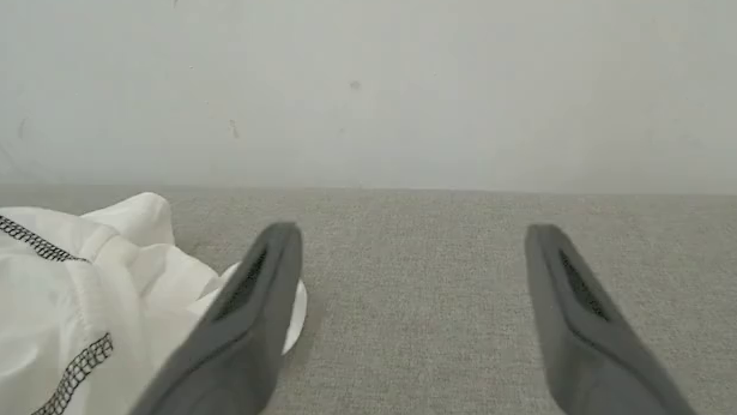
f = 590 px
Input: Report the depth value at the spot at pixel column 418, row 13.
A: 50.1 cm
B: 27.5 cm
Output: A
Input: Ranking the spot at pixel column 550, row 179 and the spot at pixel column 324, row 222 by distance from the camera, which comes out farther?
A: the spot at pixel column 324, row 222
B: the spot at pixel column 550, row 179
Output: B
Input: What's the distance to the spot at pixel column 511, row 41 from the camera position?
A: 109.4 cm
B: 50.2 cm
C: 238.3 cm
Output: B
